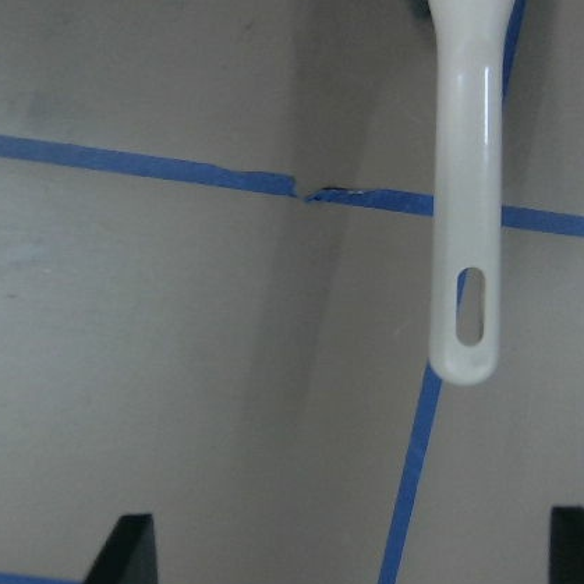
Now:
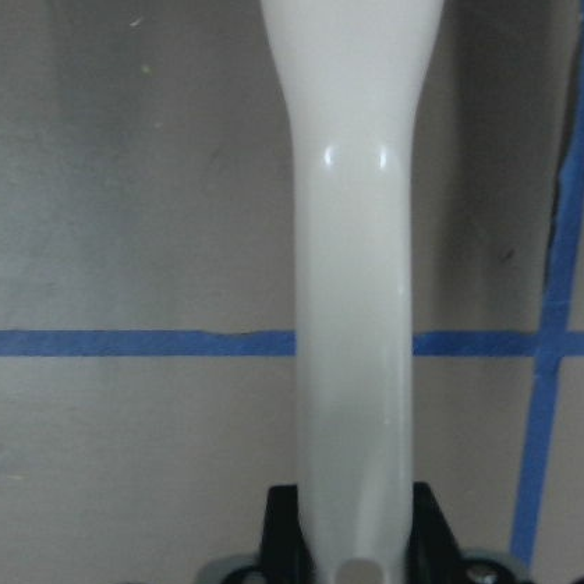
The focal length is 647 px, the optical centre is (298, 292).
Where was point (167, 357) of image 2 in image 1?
[185, 183]
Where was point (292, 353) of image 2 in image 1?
[279, 193]
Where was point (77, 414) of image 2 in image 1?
[106, 222]
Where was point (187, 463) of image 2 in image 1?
[184, 276]
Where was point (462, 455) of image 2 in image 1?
[396, 298]
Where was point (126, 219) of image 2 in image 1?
[173, 68]
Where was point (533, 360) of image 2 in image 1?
hidden
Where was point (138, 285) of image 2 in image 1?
[173, 121]
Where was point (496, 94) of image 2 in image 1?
hidden
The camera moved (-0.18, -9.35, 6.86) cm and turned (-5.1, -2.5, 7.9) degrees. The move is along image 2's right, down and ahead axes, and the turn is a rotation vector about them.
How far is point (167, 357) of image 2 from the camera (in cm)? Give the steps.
Match in image 1: (185, 183)
Lens distortion: small
With the camera's turn undone = (185, 183) rotated by (5.1, 2.5, -7.9) degrees = (194, 139)
Parallax in y = 139 - 357 = -218 px
Pixels from centre = 139 - 292 = -153 px
Depth = (focal length * move down - pixels from centre * move ahead) / parallax = (647 * (-9.35) - (-153) * 6.86) / (-218) = (-6049.45 - (-1049.58)) / (-218) = -4999.87 / (-218) = 22.9 cm
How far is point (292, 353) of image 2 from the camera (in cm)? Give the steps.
Match in image 1: (279, 193)
Lens distortion: small
With the camera's turn undone = (279, 193) rotated by (5.1, 2.5, -7.9) degrees = (289, 135)
Parallax in y = 135 - 353 = -218 px
Pixels from centre = 135 - 292 = -157 px
Depth = (focal length * move down - pixels from centre * move ahead) / parallax = (647 * (-9.35) - (-157) * 6.86) / (-218) = (-6049.45 - (-1077.02)) / (-218) = -4972.43 / (-218) = 22.8 cm
